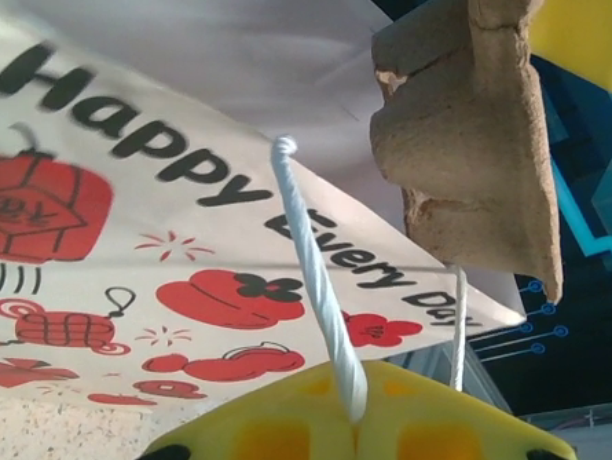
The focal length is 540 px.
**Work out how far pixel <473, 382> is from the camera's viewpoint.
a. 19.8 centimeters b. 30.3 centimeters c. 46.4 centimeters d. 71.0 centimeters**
d

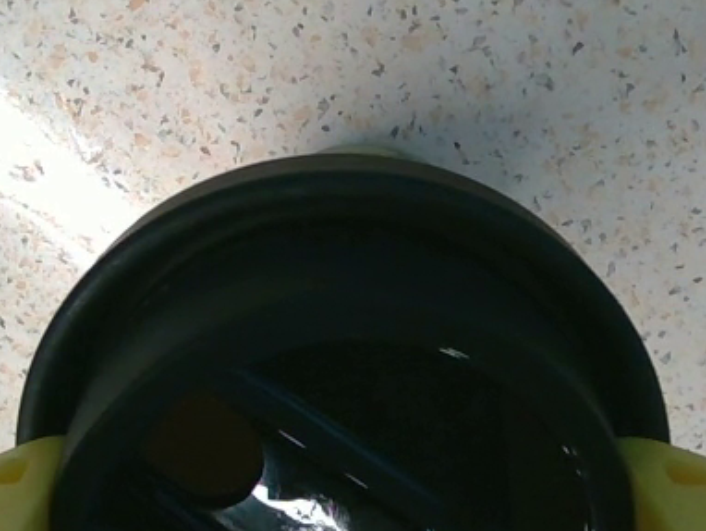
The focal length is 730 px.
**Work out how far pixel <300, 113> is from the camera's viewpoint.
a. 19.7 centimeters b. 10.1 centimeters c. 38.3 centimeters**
a

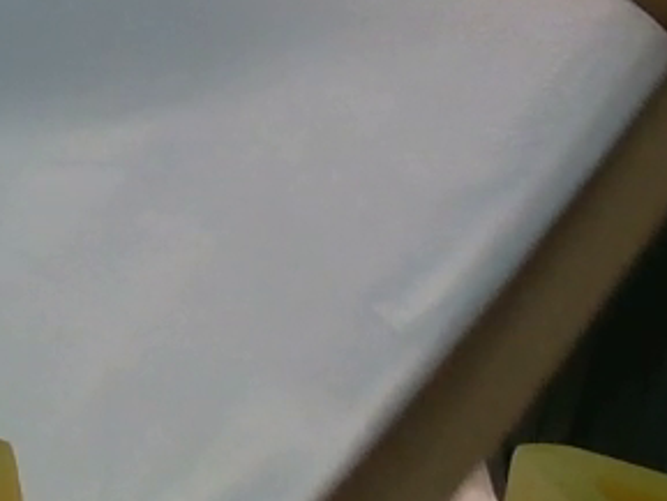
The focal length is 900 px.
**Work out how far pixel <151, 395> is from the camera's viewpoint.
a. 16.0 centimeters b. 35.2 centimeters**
a

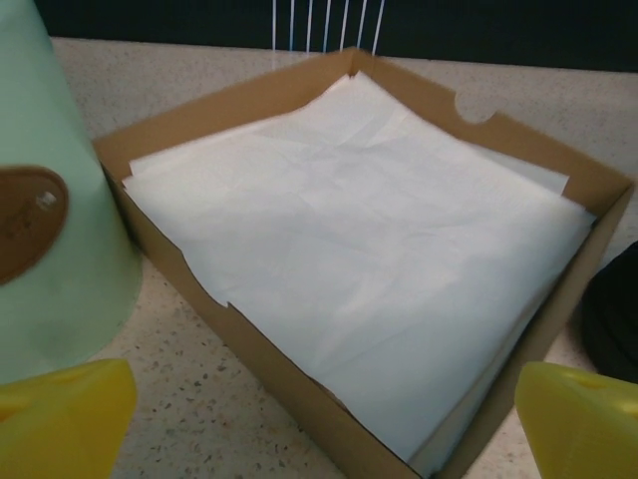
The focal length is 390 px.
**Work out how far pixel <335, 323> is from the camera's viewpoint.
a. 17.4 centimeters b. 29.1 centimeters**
a

